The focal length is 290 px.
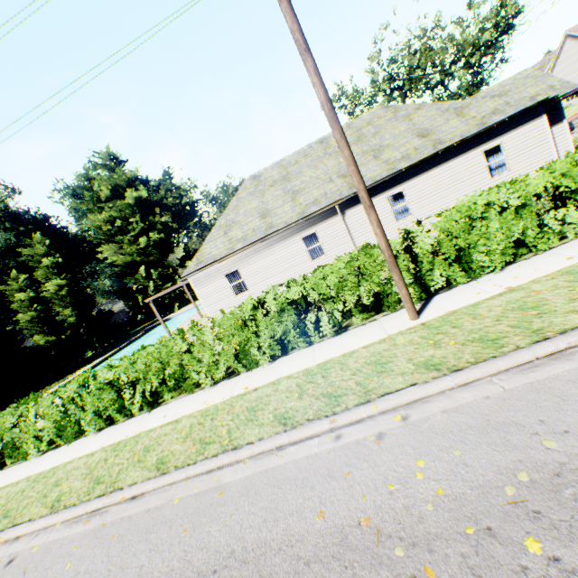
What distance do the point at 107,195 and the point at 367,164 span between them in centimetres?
3920

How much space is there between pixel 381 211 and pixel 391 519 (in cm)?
1475

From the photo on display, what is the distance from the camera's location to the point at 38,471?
814 cm

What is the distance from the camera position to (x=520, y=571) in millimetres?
2172

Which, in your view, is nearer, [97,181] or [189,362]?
[189,362]

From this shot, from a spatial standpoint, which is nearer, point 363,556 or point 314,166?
point 363,556

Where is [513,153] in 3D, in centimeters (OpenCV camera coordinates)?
(1118, -672, 1439)

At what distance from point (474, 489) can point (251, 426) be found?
3.65m

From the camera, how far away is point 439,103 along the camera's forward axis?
54.2 feet

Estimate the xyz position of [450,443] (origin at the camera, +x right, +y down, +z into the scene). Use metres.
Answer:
(1.90, 1.82, 3.40)

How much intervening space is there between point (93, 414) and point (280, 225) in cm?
1176

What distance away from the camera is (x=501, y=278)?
6.39m

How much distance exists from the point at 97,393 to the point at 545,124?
21.9m

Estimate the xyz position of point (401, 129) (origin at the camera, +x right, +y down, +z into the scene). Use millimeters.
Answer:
(6450, -9144, 16578)

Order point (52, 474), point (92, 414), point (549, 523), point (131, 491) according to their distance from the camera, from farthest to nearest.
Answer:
point (92, 414)
point (52, 474)
point (131, 491)
point (549, 523)

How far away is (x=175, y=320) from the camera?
3891cm

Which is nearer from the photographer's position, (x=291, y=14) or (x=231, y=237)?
(x=291, y=14)

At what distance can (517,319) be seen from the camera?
15.7ft

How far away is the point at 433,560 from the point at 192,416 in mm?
5748

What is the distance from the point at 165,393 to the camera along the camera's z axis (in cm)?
857

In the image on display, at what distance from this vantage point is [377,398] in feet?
14.9

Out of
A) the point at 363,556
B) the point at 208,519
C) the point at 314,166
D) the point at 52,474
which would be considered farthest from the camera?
the point at 314,166

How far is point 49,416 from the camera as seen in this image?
9055mm
